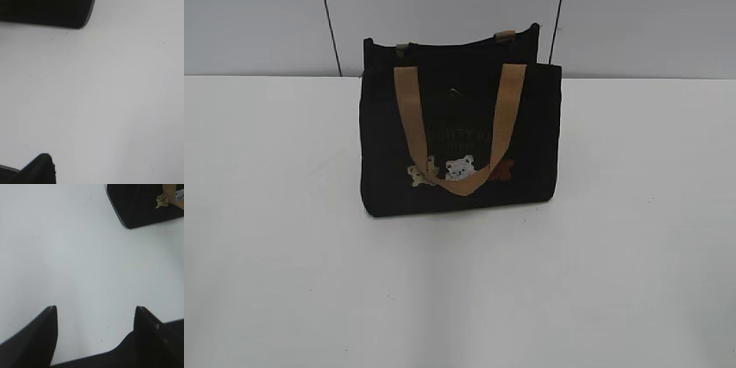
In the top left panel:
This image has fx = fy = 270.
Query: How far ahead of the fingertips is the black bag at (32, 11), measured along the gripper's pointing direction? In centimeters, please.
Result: 36.2
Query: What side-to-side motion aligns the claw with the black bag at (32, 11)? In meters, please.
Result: 0.137 to the left
